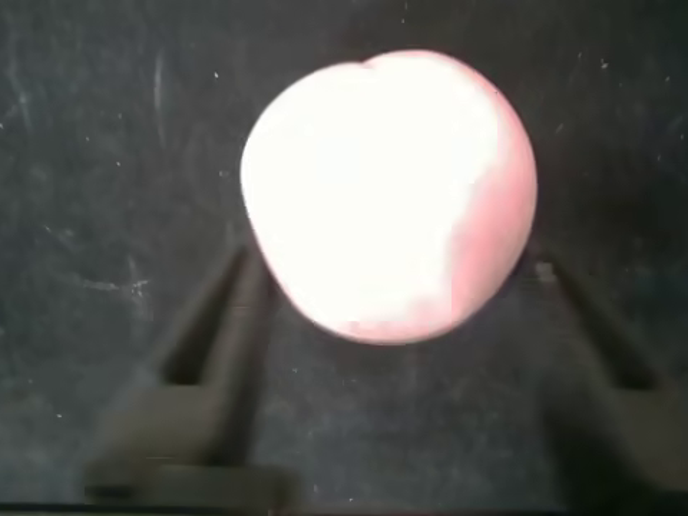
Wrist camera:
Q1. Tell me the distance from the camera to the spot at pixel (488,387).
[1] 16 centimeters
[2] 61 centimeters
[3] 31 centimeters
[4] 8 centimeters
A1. 1

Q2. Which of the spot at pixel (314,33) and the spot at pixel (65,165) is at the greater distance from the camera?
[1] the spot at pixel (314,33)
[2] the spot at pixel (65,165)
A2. 2

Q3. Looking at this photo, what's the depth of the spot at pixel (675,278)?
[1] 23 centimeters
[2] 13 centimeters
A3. 2

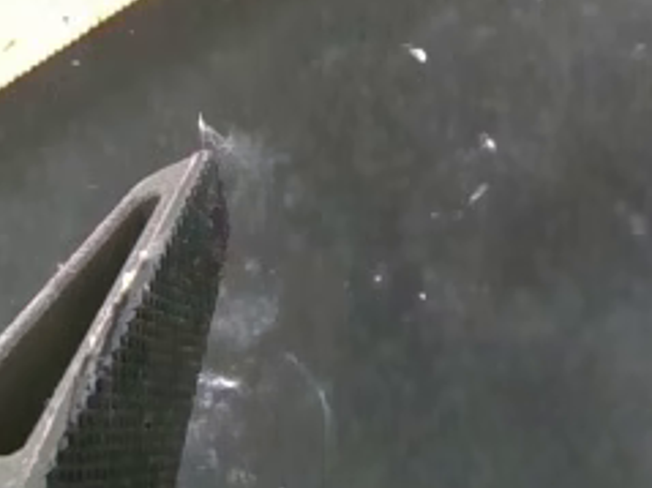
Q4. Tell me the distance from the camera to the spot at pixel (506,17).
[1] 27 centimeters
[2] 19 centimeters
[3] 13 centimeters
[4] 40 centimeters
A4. 1

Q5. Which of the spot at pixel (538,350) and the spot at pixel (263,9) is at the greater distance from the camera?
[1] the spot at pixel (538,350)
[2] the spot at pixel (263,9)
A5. 2

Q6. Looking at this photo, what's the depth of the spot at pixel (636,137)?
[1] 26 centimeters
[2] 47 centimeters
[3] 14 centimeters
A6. 1

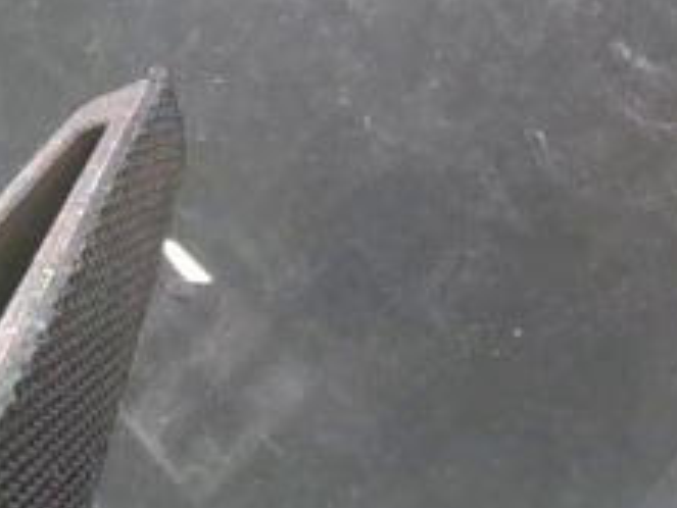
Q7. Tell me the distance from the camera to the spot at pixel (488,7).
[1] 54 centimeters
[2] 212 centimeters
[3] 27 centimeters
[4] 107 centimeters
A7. 3

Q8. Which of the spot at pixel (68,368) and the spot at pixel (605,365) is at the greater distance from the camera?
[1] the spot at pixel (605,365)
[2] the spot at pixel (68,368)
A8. 1

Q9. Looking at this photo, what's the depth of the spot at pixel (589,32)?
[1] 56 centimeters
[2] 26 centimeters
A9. 2

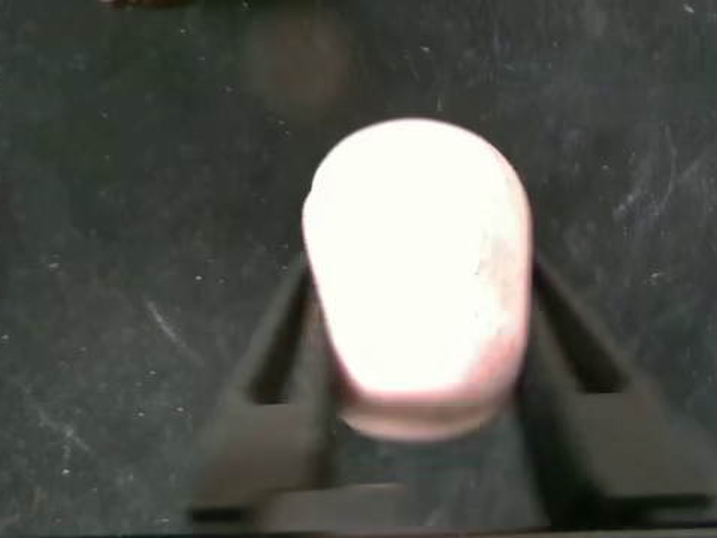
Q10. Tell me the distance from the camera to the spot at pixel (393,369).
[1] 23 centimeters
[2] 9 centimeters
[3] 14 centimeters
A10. 2

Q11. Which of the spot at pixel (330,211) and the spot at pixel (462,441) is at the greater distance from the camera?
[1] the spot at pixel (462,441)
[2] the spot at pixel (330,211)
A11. 1

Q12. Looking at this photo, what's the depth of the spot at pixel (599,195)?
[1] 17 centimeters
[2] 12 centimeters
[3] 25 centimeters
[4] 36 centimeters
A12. 1

